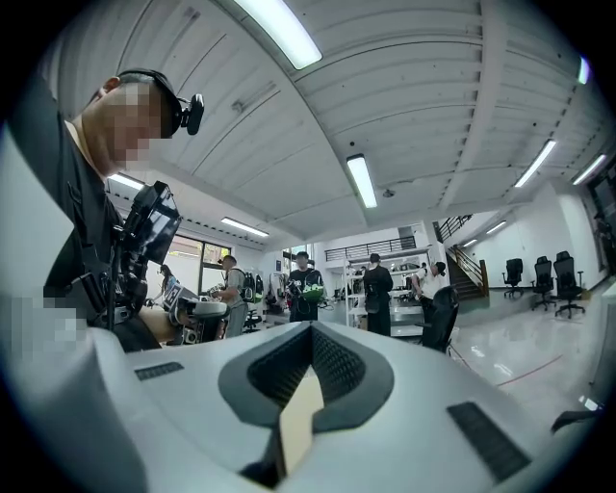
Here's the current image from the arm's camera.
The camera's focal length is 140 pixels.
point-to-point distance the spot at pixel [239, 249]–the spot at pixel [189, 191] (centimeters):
266
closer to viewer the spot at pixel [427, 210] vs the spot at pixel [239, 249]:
spot at pixel [427, 210]
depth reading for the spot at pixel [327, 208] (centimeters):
303
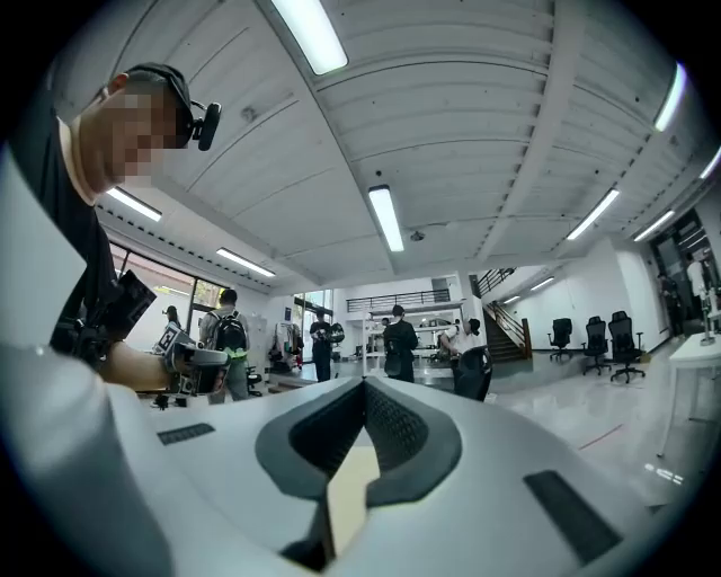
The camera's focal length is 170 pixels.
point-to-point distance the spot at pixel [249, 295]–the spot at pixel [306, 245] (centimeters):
269
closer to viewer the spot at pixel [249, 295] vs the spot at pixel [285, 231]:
spot at pixel [285, 231]
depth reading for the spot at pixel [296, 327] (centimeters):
526
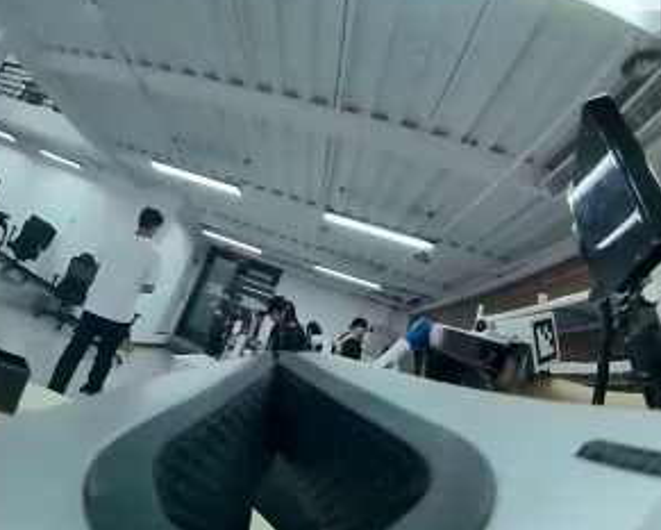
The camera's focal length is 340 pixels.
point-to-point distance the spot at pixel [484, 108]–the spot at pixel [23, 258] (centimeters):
649
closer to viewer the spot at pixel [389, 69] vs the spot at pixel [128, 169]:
spot at pixel [389, 69]
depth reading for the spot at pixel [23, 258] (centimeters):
431
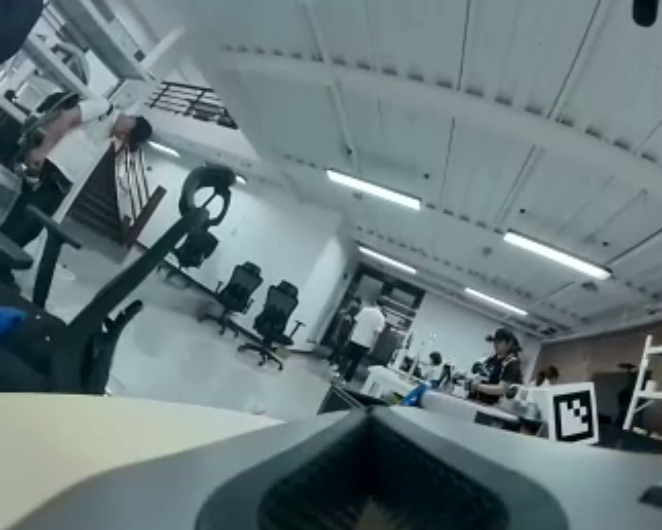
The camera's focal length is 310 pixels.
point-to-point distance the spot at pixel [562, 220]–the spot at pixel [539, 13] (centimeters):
227
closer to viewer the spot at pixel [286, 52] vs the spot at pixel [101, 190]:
spot at pixel [286, 52]
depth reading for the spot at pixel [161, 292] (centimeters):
462
